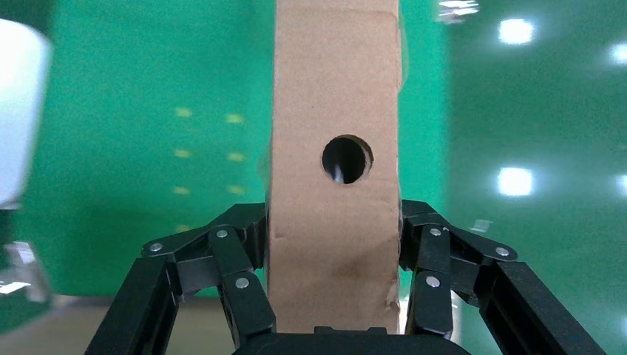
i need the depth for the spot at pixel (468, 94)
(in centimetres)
about 57.0 cm
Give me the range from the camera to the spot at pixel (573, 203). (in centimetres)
about 58.6 cm
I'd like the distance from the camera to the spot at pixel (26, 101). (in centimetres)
about 41.9 cm
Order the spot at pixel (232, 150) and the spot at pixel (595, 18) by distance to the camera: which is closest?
the spot at pixel (232, 150)
